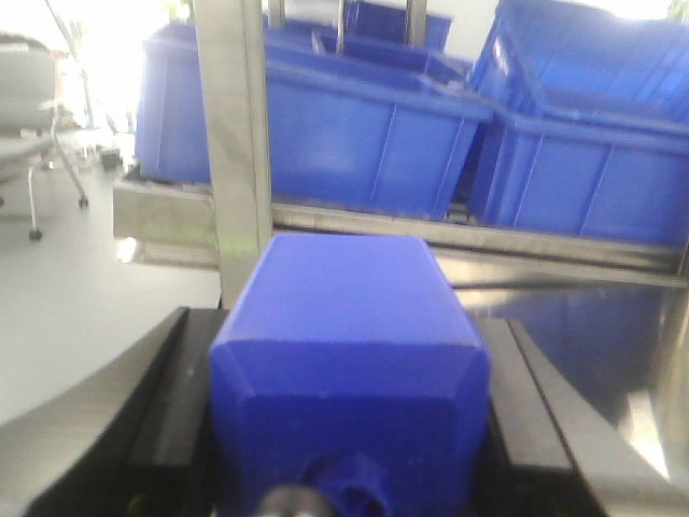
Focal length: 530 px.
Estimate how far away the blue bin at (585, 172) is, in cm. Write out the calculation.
True size ≈ 15.2 cm
Edge pixels: (576, 234), (592, 127)
Size in pixels = √((592 − 576)² + (234 − 127)²) = 108 px
Depth = focal length × true size / size in pixels = 530 × 15.2 / 108 = 74.6 cm
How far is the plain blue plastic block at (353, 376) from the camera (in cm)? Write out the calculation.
True size ≈ 4.0 cm
Edge pixels: (212, 373), (487, 379)
Size in pixels = √((487 − 212)² + (379 − 373)²) = 275 px
Depth = focal length × true size / size in pixels = 530 × 4.0 / 275 = 7.7 cm
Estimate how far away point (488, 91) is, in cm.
85.8
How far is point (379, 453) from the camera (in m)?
0.079
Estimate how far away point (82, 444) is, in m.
0.067
